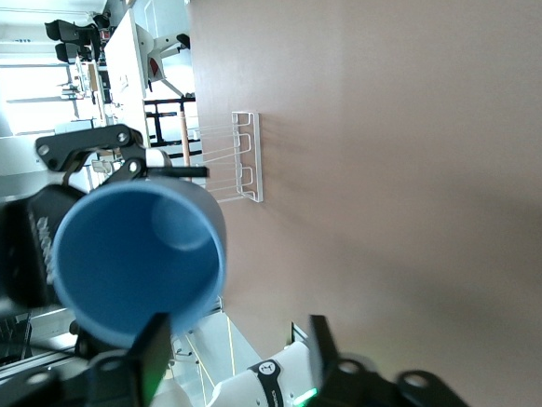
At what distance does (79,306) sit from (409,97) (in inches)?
17.96

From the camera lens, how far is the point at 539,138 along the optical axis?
360 millimetres

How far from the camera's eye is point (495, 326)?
1.450 ft

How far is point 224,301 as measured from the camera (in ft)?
4.632

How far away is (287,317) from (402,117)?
2.063 feet

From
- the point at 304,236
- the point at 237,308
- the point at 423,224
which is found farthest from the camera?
the point at 237,308

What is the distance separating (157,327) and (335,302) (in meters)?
0.640

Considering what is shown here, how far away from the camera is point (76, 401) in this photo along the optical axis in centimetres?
10.3

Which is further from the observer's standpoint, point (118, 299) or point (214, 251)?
point (214, 251)

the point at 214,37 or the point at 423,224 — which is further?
the point at 214,37

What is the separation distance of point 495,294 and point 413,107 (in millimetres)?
255

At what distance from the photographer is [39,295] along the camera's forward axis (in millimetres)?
227

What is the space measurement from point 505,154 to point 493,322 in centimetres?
20.8

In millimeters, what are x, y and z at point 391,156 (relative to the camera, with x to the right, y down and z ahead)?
(177, -68, 531)

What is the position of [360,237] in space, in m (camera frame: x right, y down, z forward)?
(0.156, 0.060, 0.629)

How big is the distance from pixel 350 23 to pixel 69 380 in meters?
0.578

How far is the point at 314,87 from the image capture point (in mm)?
657

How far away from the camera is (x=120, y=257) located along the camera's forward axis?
0.222 meters

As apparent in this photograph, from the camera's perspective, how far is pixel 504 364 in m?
0.443

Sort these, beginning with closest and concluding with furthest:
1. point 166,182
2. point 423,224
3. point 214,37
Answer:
point 166,182
point 423,224
point 214,37

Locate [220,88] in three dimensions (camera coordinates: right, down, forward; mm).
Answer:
(-147, -331, 1034)

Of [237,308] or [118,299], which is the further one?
[237,308]

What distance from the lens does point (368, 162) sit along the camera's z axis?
0.576 meters
